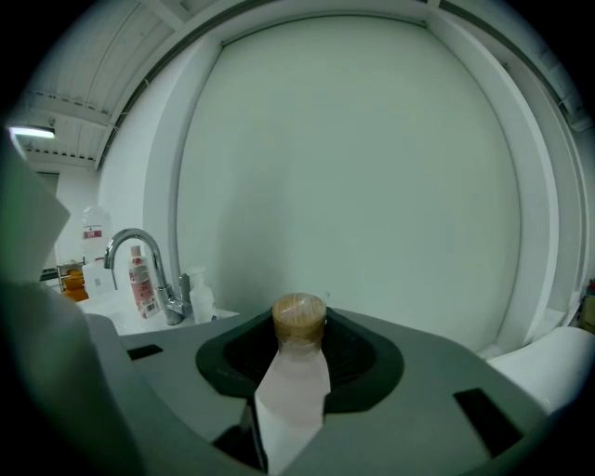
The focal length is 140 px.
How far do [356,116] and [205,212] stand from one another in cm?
61.6

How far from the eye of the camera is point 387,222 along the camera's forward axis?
1.101ft

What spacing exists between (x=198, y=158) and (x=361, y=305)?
816 mm

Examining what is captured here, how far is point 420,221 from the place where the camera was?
1.030ft

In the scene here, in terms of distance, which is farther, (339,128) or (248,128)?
(248,128)

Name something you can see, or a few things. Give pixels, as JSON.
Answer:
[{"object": "pale brown-capped bottle", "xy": [295, 373]}]

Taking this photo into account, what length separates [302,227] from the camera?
1.270 ft

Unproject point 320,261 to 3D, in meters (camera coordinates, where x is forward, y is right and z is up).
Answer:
(0.377, 0.059, -0.068)

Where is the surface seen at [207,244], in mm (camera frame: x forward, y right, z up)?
(469, -337, -30)

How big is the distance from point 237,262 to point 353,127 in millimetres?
562

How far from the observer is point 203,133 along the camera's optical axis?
1.586ft

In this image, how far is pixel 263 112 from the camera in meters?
0.413

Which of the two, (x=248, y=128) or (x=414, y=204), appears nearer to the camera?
(x=414, y=204)

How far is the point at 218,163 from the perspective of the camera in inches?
18.00

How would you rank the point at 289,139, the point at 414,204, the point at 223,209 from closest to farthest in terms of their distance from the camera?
1. the point at 414,204
2. the point at 289,139
3. the point at 223,209

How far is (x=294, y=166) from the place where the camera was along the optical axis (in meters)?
0.391

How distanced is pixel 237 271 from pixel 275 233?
186mm

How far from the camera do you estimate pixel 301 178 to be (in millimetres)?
386
